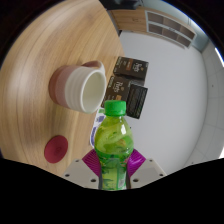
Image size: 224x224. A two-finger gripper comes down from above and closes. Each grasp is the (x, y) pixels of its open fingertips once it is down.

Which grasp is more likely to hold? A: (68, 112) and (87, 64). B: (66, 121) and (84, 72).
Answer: A

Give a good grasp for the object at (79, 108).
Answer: [[75, 113], [87, 64]]

